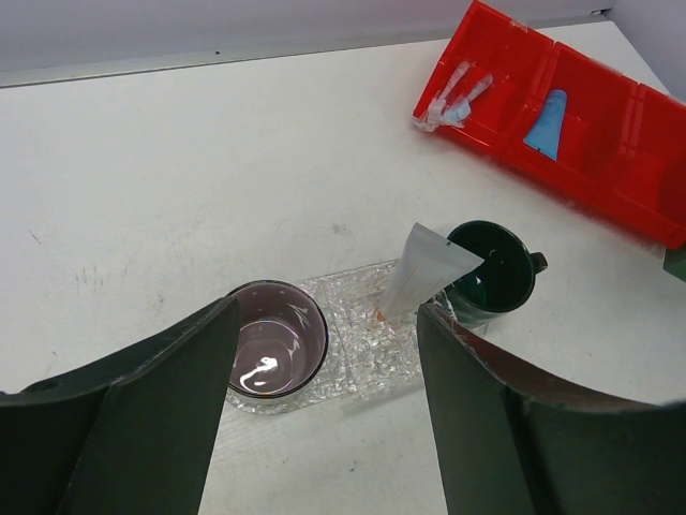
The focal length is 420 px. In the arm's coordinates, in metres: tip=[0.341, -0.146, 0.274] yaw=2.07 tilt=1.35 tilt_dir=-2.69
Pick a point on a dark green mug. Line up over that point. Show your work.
Dark green mug: at (498, 287)
Where the gripper would land: (288, 389)
Gap right in the image ~ 0.206 m
Gap up in the image ~ 0.114 m
Image right, in the arm's axes = (cos(yaw), sin(yaw)) = (cos(2.07), sin(2.07)) = (-0.479, 0.878)
Image up, in the arm's axes = (-sin(yaw), cos(yaw)) = (-0.878, -0.479)
Move = gap right * image right + gap up * image up = 0.206 * (-0.479, 0.878) + 0.114 * (-0.878, -0.479) = (-0.199, 0.126) m
Target = tip + move = (0.341, -0.146) + (-0.199, 0.126) = (0.142, -0.020) m
Distance to move = sqrt((-0.199)**2 + 0.126**2) = 0.236 m
Lined up to begin with (within 0.02 m)? 0.236 >= 0.02, so no
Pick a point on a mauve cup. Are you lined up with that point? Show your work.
Mauve cup: at (282, 349)
Where the gripper would land: (288, 389)
Gap right in the image ~ -0.002 m
Gap up in the image ~ 0.048 m
Image right, in the arm's axes = (cos(yaw), sin(yaw)) = (cos(2.07), sin(2.07)) = (-0.479, 0.878)
Image up, in the arm's axes = (-sin(yaw), cos(yaw)) = (-0.878, -0.479)
Move = gap right * image right + gap up * image up = -0.002 * (-0.479, 0.878) + 0.048 * (-0.878, -0.479) = (-0.041, -0.025) m
Target = tip + move = (0.341, -0.146) + (-0.041, -0.025) = (0.300, -0.171) m
Distance to move = sqrt((-0.041)**2 + (-0.025)**2) = 0.048 m
Lined up (within 0.02 m)? 0.048 >= 0.02, so no
